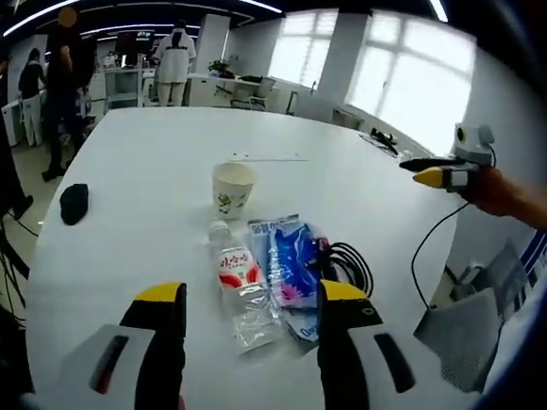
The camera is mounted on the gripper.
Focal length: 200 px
If the image were displayed upside down on a monitor, which of the blue packet seen at (288, 261) or the paper cup seen at (232, 189) would a viewer see further up the screen?

the blue packet

Pulled directly away from the camera, would the paper cup seen at (232, 189) lead the way ahead of the plastic bottle seen at (238, 279)?

yes

